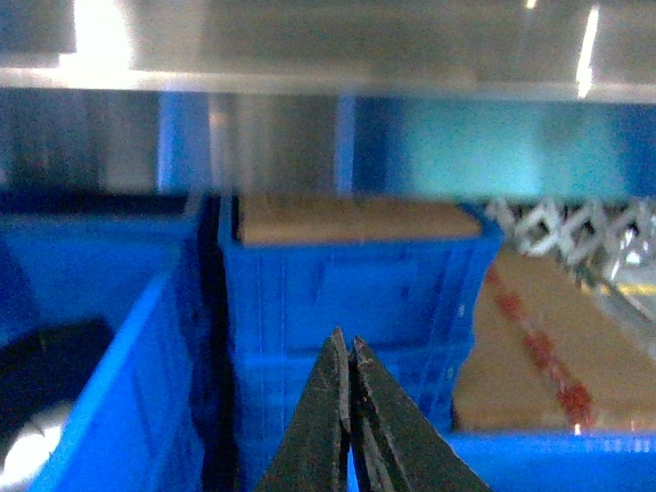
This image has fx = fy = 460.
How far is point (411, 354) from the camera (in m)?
0.593
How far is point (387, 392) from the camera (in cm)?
8.0
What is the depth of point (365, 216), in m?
0.578
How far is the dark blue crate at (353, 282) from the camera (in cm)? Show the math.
Real span ≈ 30.5 cm
Endpoints: (227, 277), (478, 288)
Apparent span = √((478 − 227)² + (288 − 277)²) = 251 px
Depth = focal length × real span ÷ apparent span = 460 × 30.5 ÷ 251 = 55.9 cm
